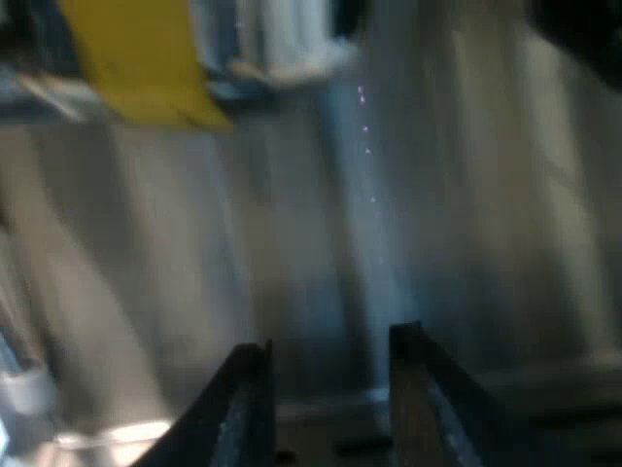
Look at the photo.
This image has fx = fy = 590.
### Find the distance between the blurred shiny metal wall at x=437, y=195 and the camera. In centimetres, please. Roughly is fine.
About 17 centimetres.

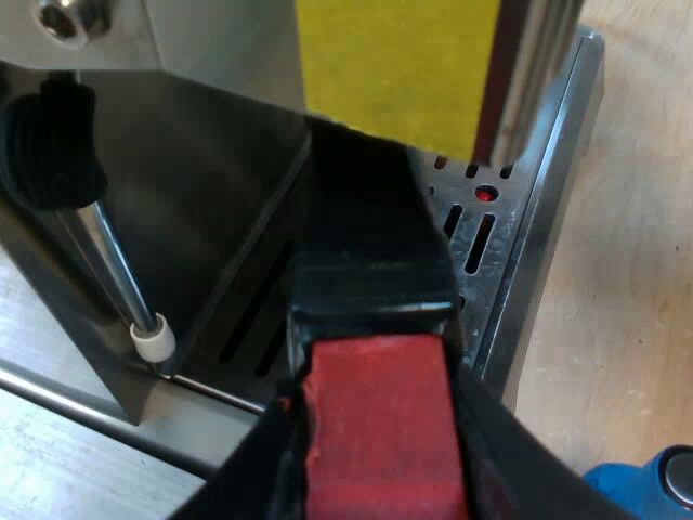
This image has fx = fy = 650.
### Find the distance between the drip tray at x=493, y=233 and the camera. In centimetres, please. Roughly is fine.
About 30 centimetres.

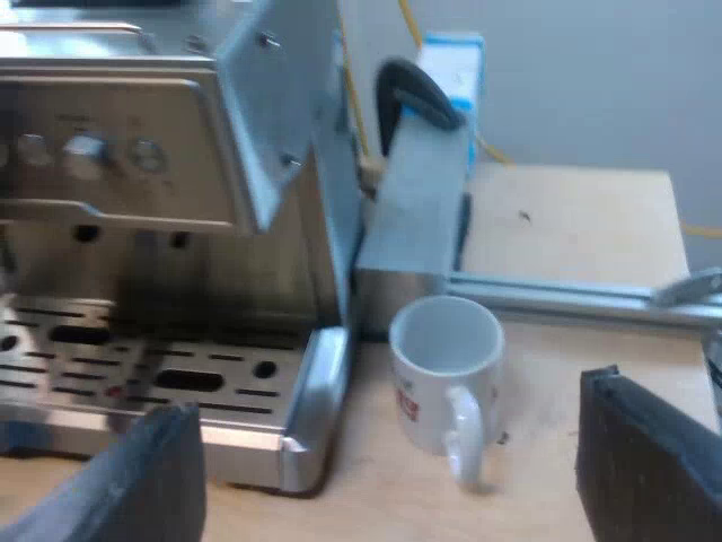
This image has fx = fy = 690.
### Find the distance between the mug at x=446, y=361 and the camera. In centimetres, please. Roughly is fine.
About 56 centimetres.

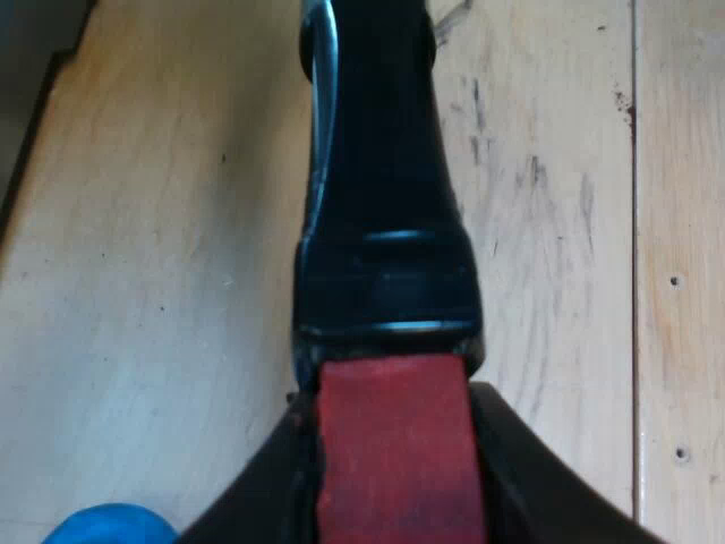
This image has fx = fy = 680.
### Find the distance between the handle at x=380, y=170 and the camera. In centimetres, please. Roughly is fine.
About 12 centimetres.

